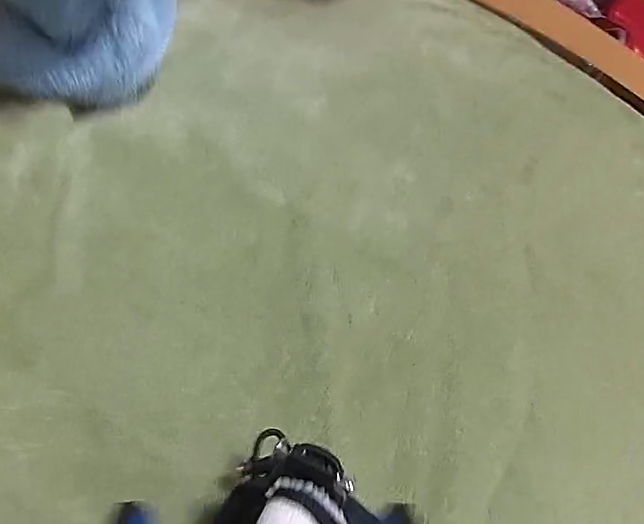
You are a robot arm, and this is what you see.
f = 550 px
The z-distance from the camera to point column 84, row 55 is 29.6 cm.
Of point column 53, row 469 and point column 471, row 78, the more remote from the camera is point column 471, row 78.
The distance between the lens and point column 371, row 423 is 22.3 cm.
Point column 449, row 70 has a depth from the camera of 57.5 cm.
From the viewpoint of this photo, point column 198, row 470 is 18.3 cm away.
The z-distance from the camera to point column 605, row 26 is 139.9 cm.
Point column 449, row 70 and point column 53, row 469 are 55.5 cm apart.
